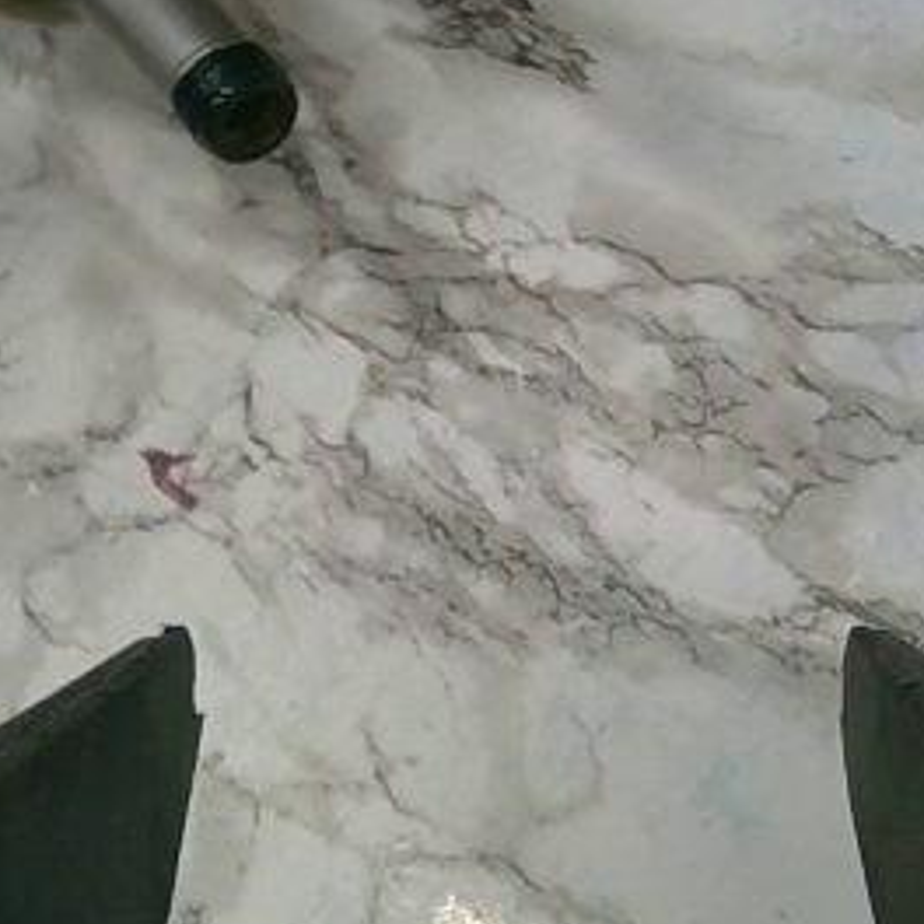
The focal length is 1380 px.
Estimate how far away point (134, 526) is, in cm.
41.7
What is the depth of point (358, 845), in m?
0.369
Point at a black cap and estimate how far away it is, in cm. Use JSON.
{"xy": [232, 92], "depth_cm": 33.1}
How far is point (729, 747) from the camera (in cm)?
34.3
